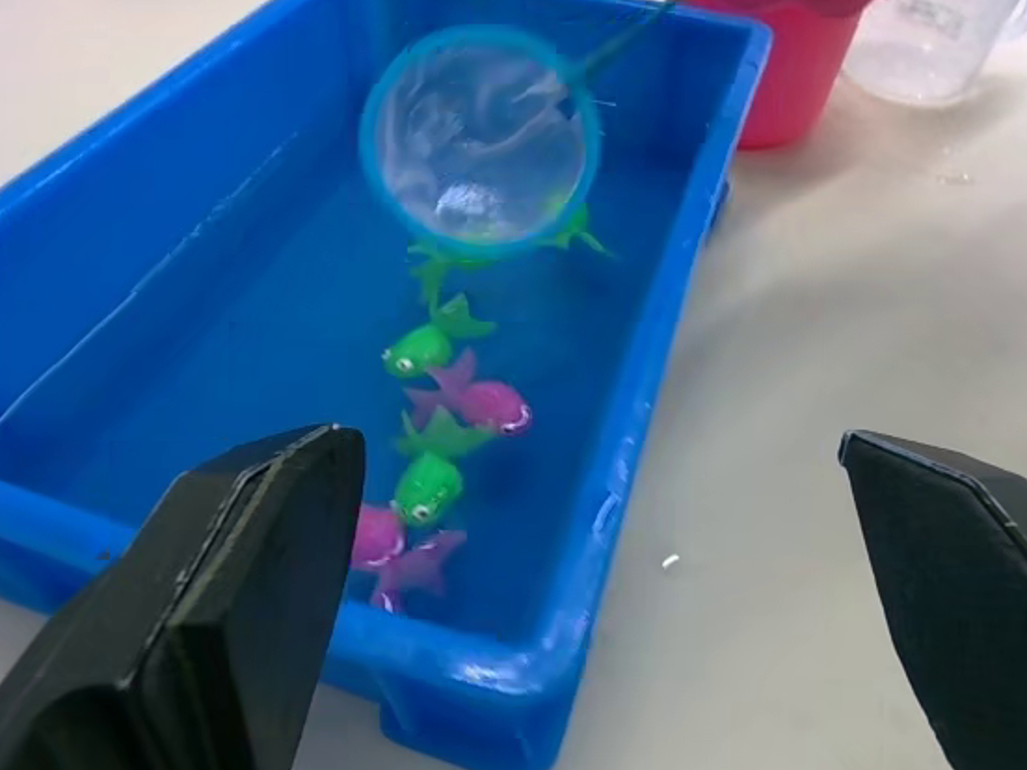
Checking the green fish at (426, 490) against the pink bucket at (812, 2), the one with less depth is the green fish.
